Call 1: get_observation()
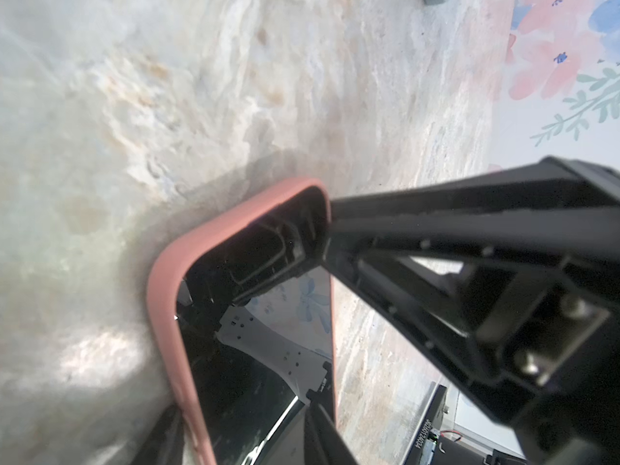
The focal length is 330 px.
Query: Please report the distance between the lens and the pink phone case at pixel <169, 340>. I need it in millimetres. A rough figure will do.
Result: Depth: 75 mm.
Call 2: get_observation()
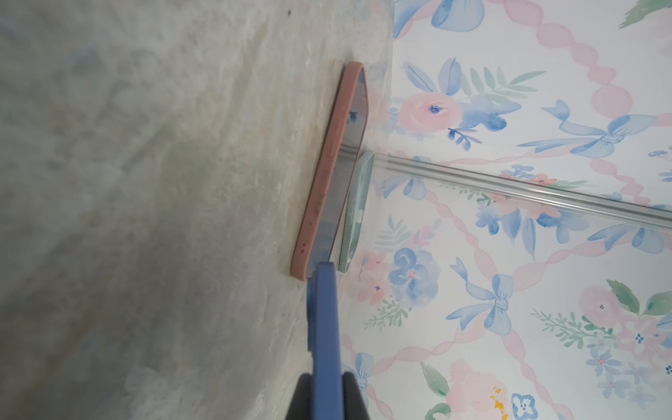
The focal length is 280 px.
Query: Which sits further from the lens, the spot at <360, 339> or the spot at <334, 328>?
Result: The spot at <360, 339>, it's more distant.
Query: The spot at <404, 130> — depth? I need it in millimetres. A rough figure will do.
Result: It's about 676 mm away.
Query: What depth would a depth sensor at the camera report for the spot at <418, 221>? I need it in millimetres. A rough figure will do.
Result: The spot at <418, 221> sits about 803 mm away.
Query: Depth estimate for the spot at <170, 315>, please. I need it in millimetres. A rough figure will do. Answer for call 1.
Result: About 73 mm from the camera.
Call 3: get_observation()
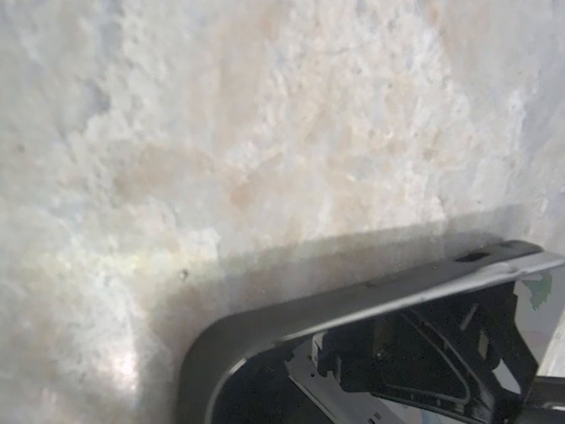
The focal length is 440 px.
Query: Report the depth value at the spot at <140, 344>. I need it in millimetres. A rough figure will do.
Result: The depth is 74 mm.
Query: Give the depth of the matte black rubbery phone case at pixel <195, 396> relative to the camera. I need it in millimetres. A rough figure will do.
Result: Roughly 76 mm.
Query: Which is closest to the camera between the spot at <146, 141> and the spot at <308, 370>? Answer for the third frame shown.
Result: That would be the spot at <146, 141>.
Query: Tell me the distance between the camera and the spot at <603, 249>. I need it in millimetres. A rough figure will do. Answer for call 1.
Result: Looks like 92 mm.
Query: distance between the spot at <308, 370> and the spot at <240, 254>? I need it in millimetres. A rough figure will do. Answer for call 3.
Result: Straight line: 26 mm.
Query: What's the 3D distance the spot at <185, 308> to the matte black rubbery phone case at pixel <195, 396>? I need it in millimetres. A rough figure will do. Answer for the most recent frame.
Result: roughly 15 mm
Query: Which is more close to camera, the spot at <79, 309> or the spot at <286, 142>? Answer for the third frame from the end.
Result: The spot at <79, 309> sits closer.
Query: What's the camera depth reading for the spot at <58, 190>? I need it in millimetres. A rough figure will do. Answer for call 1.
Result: Roughly 55 mm.
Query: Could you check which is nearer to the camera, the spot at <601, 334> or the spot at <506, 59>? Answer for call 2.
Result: That's the spot at <506, 59>.
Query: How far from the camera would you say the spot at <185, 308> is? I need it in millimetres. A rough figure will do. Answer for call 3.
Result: 79 mm from the camera.
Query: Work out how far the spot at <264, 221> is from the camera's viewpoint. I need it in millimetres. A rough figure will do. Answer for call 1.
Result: The camera is 94 mm from the spot at <264, 221>.
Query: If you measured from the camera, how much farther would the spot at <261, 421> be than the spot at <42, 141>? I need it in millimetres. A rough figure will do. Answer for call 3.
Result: Close to 25 mm.
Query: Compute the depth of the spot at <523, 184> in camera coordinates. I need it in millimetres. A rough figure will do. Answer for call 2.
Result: That's 752 mm.
